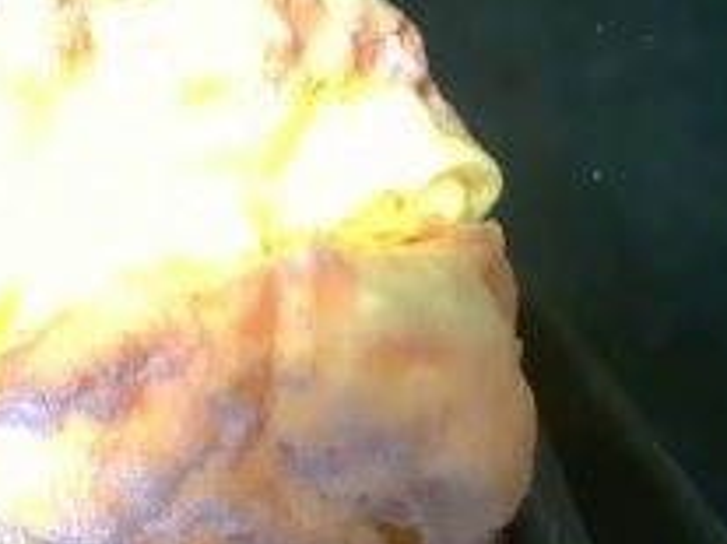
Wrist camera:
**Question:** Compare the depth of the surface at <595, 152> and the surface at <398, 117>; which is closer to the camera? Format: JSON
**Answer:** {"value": "surface at <398, 117>"}

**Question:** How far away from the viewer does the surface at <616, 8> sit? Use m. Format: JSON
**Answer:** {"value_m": 0.122}

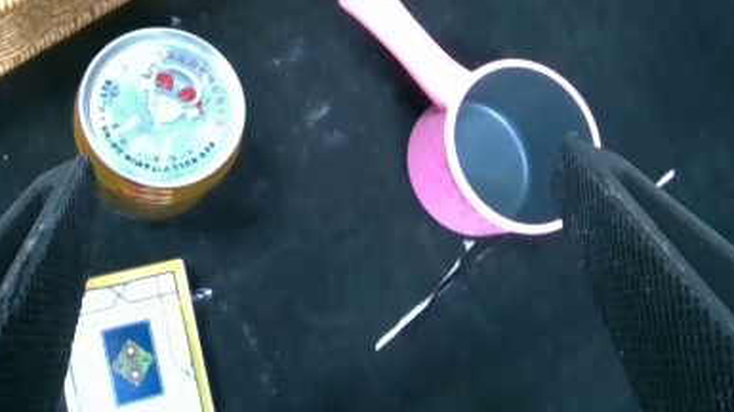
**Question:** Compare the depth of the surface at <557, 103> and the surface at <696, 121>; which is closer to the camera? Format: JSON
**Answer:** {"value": "surface at <557, 103>"}

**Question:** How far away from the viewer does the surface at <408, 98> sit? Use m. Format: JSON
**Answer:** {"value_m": 0.351}

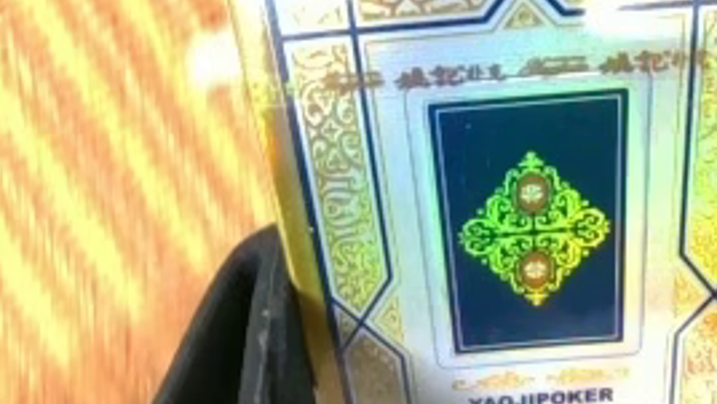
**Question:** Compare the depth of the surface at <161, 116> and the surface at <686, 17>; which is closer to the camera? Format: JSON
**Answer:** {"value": "surface at <686, 17>"}

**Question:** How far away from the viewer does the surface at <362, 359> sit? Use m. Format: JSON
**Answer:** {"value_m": 0.108}

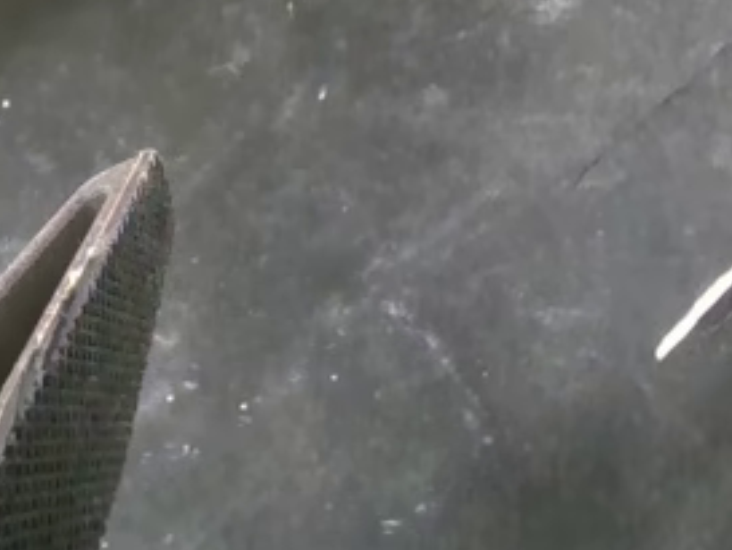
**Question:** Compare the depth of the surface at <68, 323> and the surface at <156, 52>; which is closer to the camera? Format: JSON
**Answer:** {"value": "surface at <68, 323>"}

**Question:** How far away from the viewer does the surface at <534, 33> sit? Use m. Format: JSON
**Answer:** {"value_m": 0.260}

